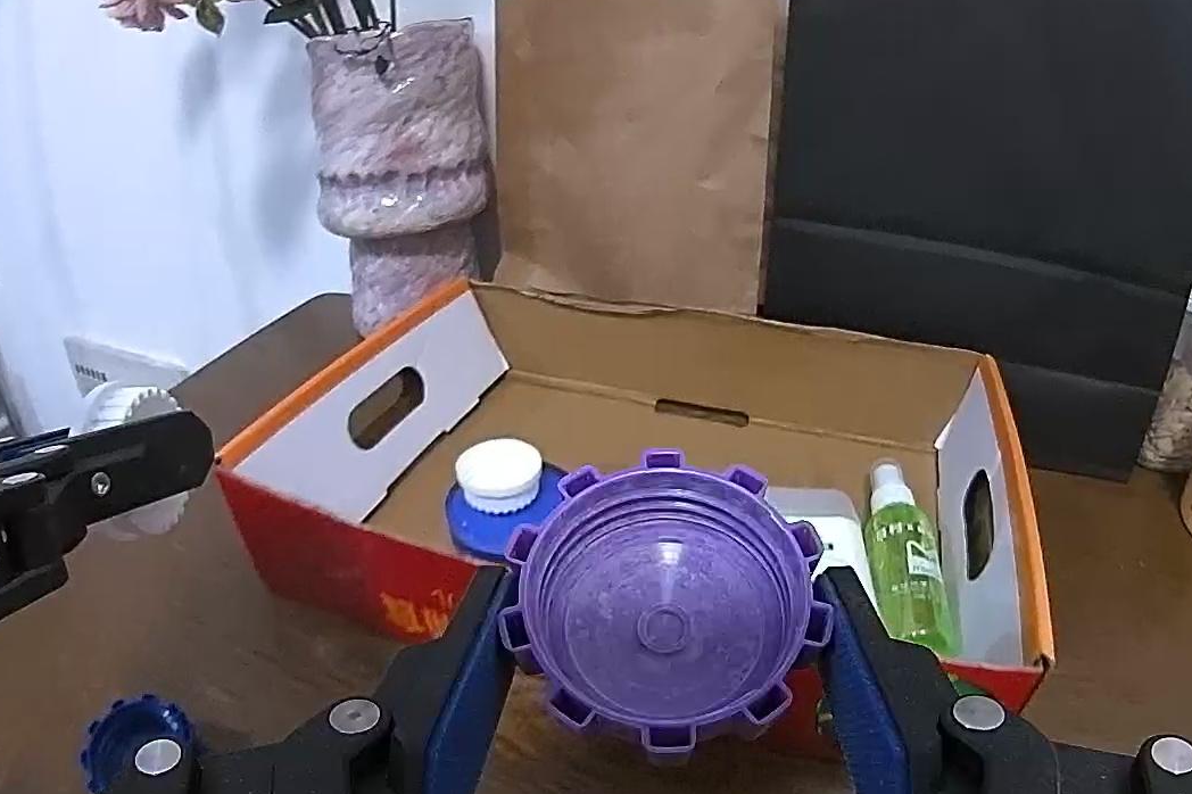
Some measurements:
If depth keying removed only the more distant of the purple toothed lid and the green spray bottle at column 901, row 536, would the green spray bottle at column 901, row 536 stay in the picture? no
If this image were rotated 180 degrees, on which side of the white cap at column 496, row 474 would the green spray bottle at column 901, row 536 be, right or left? left
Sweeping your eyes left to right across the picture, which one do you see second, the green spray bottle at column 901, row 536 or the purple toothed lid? the green spray bottle
